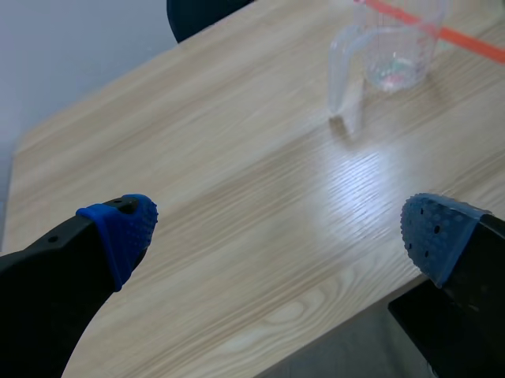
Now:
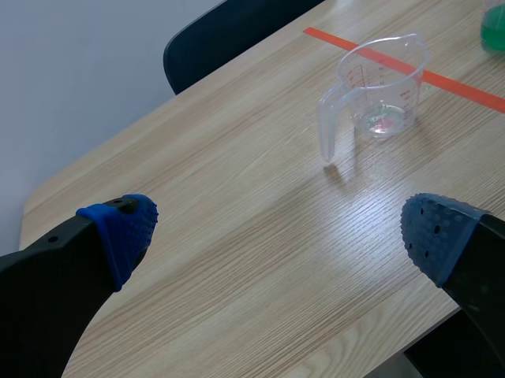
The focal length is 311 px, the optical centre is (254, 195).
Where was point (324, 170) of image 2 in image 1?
[330, 121]
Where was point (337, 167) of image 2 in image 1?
[343, 118]
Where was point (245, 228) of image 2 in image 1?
[246, 174]
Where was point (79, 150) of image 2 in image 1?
[74, 96]
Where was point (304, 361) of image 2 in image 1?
[298, 298]
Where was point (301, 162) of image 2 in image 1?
[307, 112]
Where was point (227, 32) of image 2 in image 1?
out of view
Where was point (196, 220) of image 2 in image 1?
[195, 165]
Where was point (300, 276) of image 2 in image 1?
[299, 220]
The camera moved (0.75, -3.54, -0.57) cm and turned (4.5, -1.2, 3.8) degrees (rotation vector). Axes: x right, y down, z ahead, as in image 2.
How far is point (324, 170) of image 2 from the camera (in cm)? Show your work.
In image 1: (330, 121)
Lens distortion: small
With the camera's turn undone = (330, 121) rotated by (-4.5, 1.2, -3.8) degrees = (331, 141)
Parallax in y = 141 - 170 = -29 px
Pixels from centre = 141 - 195 = -54 px
Depth = (focal length * move down - pixels from centre * move ahead) / parallax = (311 * (-3.54) - (-54) * (-0.57)) / (-29) = (-1100.94 - 30.78) / (-29) = -1131.72 / (-29) = 39.0 cm
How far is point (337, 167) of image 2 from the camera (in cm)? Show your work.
In image 1: (343, 118)
Lens distortion: small
With the camera's turn undone = (343, 118) rotated by (-4.5, 1.2, -3.8) degrees = (344, 137)
Parallax in y = 137 - 167 = -30 px
Pixels from centre = 137 - 195 = -58 px
Depth = (focal length * move down - pixels from centre * move ahead) / parallax = (311 * (-3.54) - (-58) * (-0.57)) / (-30) = (-1100.94 - 33.06) / (-30) = -1134 / (-30) = 37.8 cm
